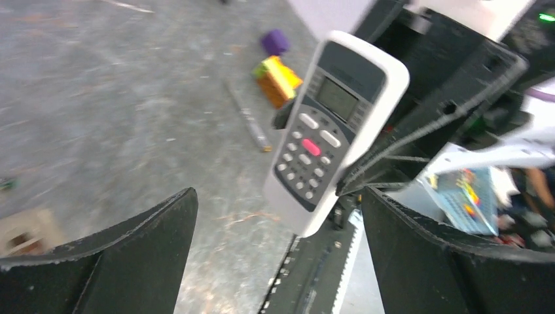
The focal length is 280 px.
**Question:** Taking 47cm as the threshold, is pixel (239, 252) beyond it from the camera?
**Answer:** no

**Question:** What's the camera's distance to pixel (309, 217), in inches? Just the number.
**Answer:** 7.3

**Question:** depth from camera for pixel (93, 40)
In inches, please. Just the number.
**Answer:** 12.7

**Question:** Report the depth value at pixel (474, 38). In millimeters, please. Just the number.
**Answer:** 171

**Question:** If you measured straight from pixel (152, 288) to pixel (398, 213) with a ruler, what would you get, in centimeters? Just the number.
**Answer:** 9.1

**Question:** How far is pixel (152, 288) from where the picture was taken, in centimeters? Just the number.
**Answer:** 9.6

